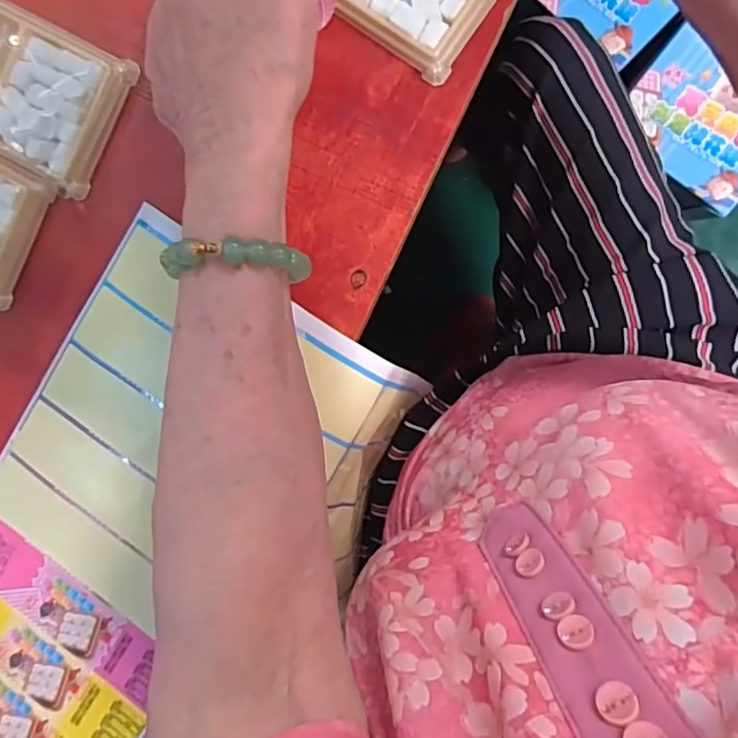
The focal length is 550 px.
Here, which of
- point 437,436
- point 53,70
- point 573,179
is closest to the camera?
point 53,70

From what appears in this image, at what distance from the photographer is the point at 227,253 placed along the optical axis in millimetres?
194

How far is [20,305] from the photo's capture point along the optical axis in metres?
0.32

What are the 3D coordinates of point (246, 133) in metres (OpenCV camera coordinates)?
(-0.046, -0.090, 0.201)

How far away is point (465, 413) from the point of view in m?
0.38

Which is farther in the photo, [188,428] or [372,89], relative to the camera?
[372,89]

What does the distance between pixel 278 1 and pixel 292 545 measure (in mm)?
207

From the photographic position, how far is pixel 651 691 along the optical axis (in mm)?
191

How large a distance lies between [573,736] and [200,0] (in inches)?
11.58

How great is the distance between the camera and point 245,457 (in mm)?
204

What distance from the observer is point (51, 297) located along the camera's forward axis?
0.32 meters

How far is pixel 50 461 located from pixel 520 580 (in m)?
0.27

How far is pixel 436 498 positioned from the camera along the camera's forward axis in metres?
0.36

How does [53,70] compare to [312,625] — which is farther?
[53,70]

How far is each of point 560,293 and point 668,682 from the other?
33.4 cm

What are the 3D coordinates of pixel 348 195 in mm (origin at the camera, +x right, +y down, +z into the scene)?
(-11, -93, 283)

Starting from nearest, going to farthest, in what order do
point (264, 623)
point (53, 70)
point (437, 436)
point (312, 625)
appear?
point (264, 623) → point (312, 625) → point (53, 70) → point (437, 436)

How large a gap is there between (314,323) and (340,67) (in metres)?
0.13

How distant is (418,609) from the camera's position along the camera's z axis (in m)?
0.26

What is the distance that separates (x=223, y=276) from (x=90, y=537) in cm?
21.9

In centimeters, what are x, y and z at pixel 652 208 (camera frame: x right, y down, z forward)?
(22.9, -13.2, 43.6)

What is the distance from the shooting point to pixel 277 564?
209 millimetres
